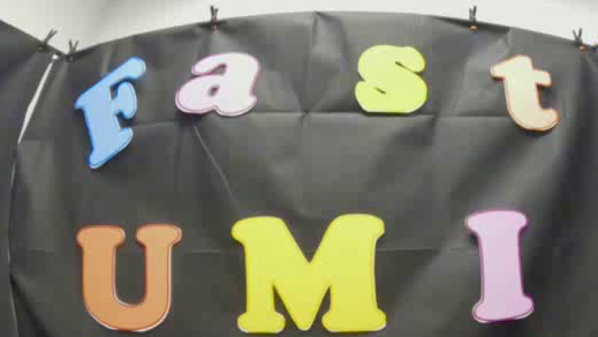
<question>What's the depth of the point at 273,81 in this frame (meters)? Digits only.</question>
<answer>1.052</answer>
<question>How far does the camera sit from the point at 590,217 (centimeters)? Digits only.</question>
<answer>78.8</answer>
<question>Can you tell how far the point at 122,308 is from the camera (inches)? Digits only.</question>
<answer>33.5</answer>
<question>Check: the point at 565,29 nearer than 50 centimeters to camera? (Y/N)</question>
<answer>N</answer>
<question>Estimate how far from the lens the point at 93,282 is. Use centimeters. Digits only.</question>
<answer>88.9</answer>
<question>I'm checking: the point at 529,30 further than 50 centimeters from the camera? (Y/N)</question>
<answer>Y</answer>
